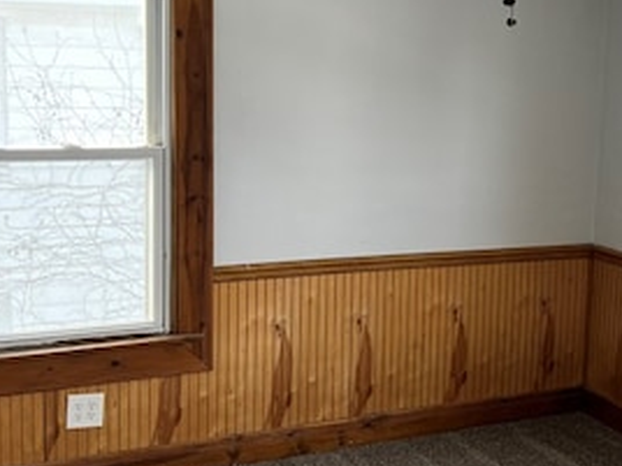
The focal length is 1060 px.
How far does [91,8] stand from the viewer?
3.74 metres

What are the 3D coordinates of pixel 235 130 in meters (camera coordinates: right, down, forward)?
(-0.27, -0.38, 4.00)

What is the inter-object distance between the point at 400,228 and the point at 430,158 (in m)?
0.31

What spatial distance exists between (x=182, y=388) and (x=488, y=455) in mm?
1252

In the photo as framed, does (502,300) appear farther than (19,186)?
Yes

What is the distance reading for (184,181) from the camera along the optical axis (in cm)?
393

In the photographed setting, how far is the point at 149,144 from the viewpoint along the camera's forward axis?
3.89 m

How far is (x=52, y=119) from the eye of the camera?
3.76m

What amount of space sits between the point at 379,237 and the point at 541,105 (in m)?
0.94

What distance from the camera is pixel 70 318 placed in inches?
154

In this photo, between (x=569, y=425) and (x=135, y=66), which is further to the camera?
(x=569, y=425)

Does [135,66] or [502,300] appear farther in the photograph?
[502,300]

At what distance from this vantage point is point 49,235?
383 cm

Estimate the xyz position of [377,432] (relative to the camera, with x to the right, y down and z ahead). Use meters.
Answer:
(0.28, 0.83, 4.41)

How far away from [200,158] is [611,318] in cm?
196

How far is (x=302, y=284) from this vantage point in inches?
166

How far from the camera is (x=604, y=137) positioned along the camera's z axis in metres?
4.60

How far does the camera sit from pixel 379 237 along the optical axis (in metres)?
4.31

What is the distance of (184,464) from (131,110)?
1351 millimetres

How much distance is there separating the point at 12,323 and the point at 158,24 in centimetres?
116

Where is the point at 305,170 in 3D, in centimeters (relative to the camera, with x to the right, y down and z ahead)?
(-2, -24, 414)
